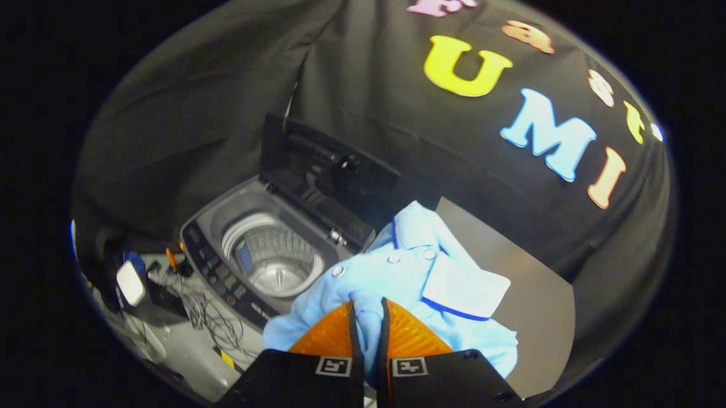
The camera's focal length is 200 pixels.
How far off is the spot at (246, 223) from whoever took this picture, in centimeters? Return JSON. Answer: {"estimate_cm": 41.4}
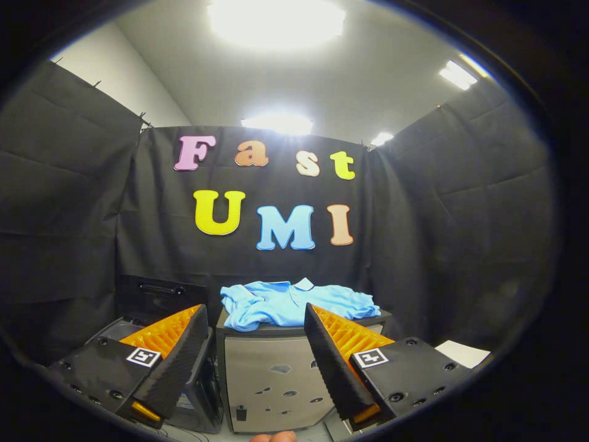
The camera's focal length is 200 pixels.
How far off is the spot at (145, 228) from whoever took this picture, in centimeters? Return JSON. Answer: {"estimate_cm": 89.7}
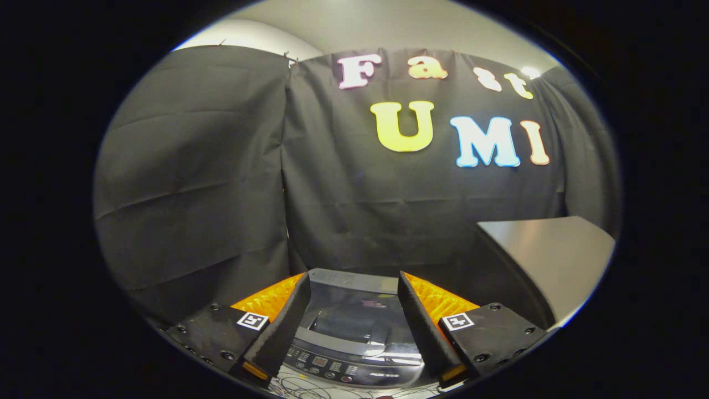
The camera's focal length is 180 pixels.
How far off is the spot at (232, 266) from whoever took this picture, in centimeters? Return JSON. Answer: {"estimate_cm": 50.7}
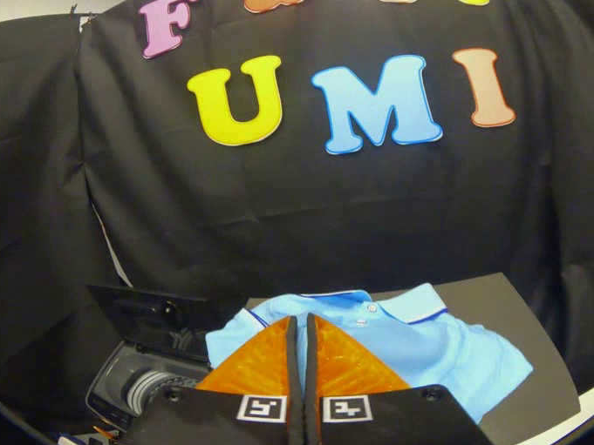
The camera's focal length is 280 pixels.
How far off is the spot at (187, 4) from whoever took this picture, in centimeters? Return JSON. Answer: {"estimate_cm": 64.6}
